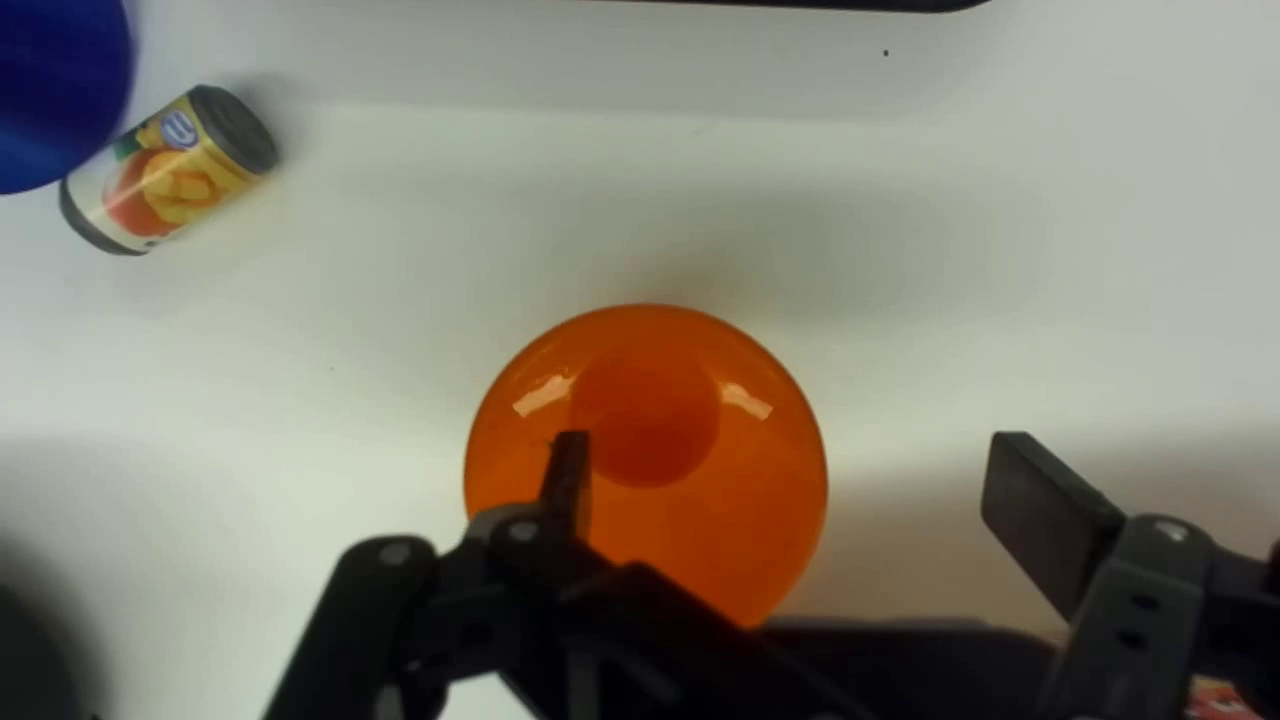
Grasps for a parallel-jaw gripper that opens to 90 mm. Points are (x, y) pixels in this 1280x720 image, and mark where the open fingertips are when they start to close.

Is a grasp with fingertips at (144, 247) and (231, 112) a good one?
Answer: No

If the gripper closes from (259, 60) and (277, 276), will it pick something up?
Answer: No

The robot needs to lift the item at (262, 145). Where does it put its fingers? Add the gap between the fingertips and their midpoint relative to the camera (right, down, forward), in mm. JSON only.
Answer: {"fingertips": [[134, 110], [238, 250]], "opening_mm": 49, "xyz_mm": [-136, -54, 219]}

